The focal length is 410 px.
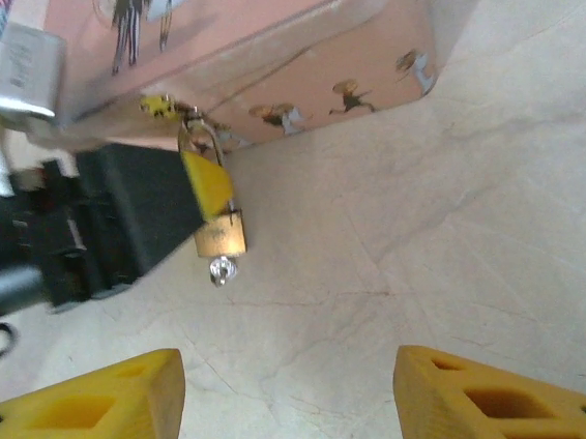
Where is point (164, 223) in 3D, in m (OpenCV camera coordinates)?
(-0.057, 0.002, 0.178)

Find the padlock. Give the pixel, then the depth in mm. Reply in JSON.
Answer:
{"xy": [222, 232], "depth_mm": 239}

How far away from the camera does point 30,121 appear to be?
0.20m

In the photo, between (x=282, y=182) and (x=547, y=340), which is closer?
(x=547, y=340)

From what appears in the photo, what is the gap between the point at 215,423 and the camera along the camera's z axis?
23.6cm

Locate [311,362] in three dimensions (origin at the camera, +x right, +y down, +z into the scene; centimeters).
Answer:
(0.9, 7.5, 21.2)

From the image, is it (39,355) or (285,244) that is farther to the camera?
(39,355)

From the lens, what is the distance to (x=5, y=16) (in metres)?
0.65

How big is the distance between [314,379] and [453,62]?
0.18 meters

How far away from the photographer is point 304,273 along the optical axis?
226mm

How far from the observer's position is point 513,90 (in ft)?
0.62

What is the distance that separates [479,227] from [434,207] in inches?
0.88

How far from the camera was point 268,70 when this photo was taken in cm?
18.2

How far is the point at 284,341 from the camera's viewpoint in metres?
0.22

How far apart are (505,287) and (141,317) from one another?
233 mm

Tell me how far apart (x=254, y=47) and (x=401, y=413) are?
142 millimetres

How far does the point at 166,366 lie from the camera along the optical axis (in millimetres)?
81

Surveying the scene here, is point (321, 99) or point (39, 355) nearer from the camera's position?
point (321, 99)
